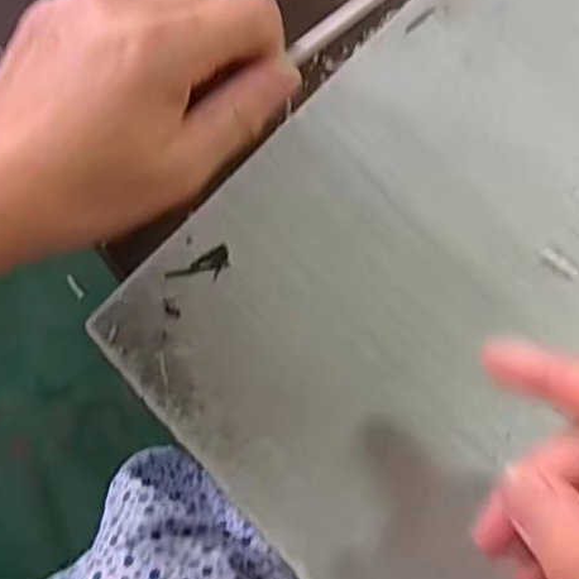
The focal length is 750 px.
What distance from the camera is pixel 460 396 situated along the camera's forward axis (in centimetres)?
29.9

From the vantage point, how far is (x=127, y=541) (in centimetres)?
45.5

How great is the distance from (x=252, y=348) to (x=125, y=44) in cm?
12.8

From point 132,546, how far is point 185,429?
0.180 meters

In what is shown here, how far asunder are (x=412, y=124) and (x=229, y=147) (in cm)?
8.7

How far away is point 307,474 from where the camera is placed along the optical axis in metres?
0.297

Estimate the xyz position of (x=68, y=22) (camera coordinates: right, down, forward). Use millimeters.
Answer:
(-76, -93, 249)

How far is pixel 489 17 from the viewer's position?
307 millimetres

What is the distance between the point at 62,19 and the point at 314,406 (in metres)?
0.170

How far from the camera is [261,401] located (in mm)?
301

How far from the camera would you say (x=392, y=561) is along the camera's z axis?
0.294m

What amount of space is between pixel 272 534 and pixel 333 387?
0.056m

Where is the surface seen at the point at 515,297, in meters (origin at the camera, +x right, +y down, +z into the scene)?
(0.091, 0.002, 0.299)

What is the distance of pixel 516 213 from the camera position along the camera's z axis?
0.302 metres

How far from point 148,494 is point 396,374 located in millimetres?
230

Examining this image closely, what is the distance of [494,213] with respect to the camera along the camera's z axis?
0.303m

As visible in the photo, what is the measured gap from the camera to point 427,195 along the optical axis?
1.002 ft

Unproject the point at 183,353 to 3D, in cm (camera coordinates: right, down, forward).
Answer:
(-4.1, 2.2, 30.7)
